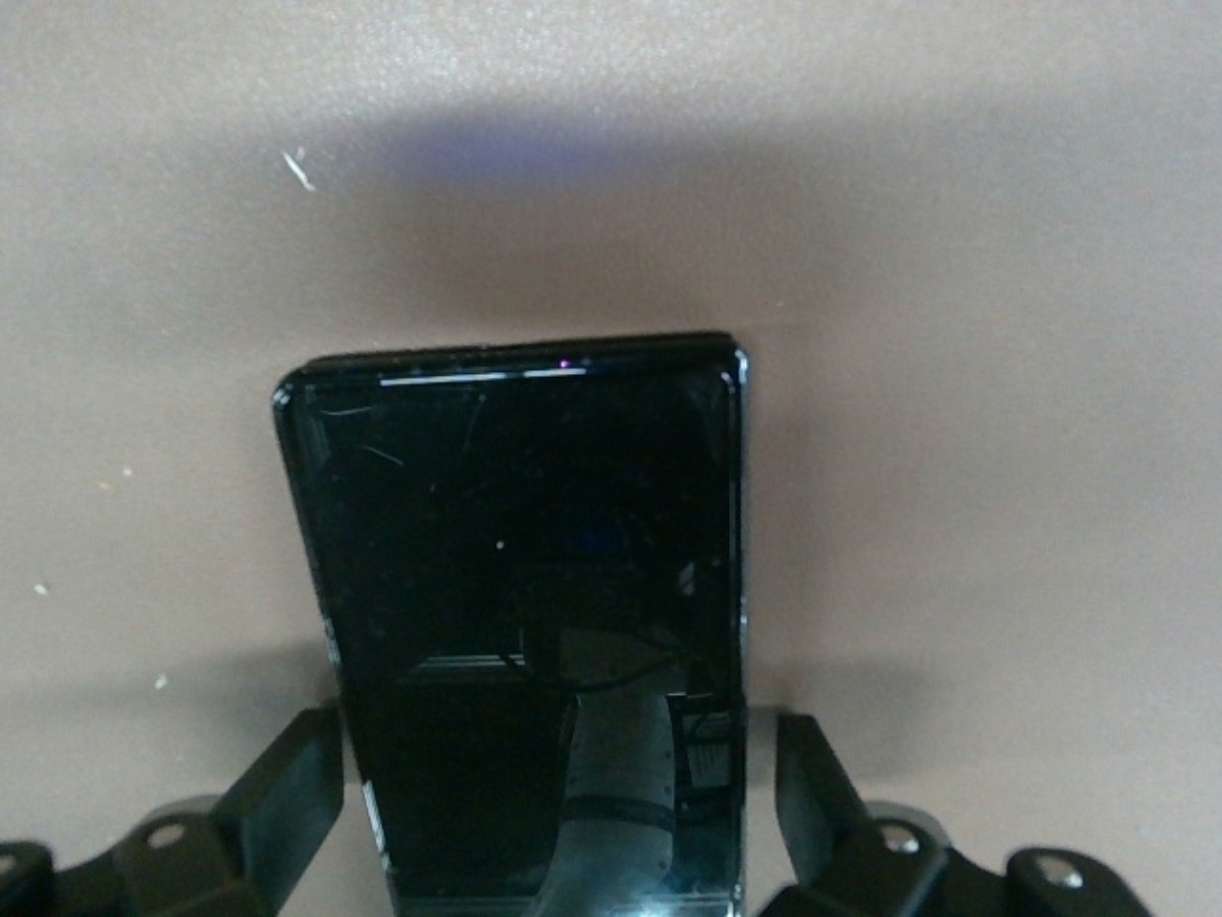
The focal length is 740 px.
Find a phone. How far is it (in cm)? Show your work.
Pixel: (520, 514)
Edge pixels: (325, 624), (743, 624)
Size in pixels = 743 - 325 = 418 px
Real size: about 7.0 cm
Depth = focal length * real size / size in pixels = 740 * 7.0 / 418 = 12.4 cm
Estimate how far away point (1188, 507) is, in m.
0.128
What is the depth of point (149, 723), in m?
0.144
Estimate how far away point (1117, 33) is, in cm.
10.0
